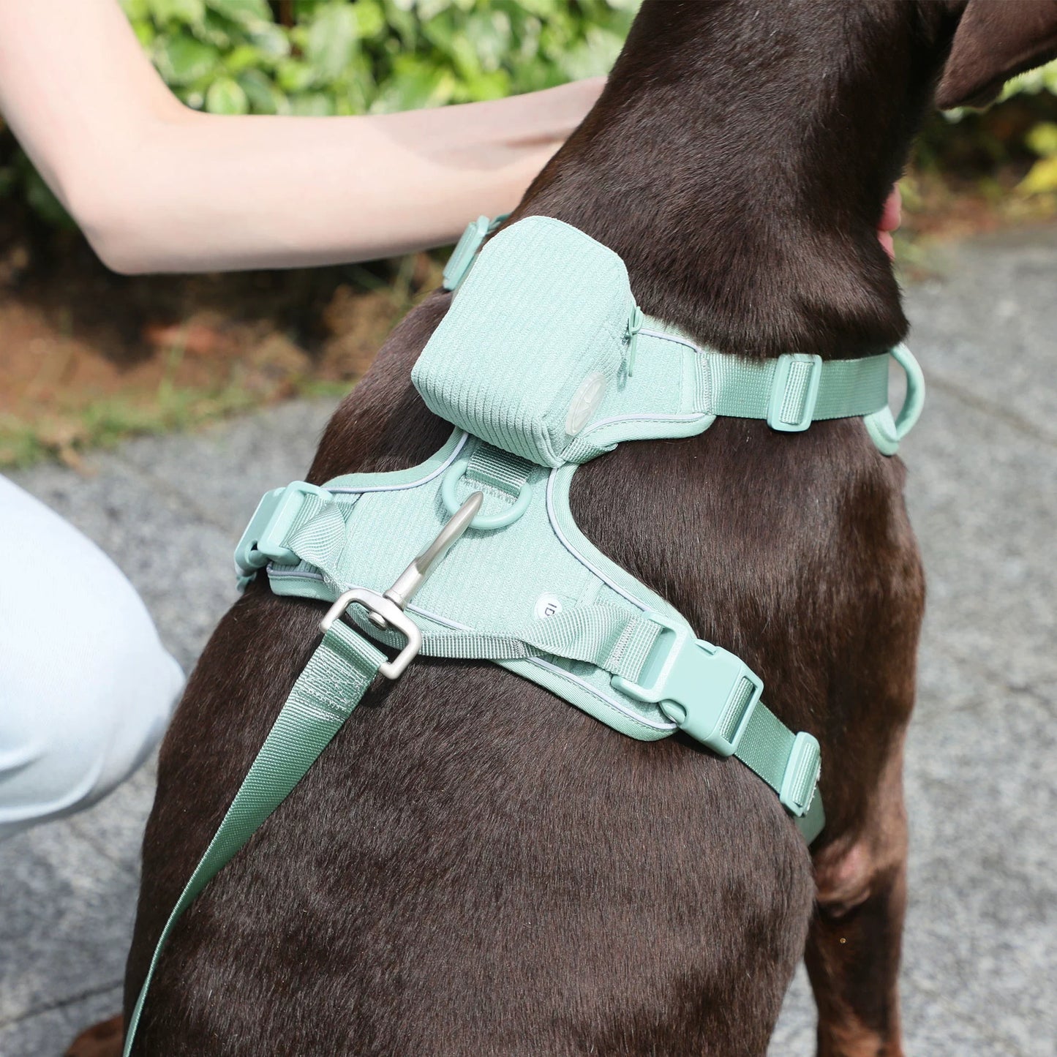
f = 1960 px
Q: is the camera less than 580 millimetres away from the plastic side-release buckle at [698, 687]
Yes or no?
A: No
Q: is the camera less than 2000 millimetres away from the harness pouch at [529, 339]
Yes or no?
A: Yes
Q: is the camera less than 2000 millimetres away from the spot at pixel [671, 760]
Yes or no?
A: Yes
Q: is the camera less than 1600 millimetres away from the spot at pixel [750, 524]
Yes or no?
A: Yes
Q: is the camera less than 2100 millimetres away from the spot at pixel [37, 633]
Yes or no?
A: Yes
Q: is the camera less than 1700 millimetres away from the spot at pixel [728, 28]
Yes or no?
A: Yes
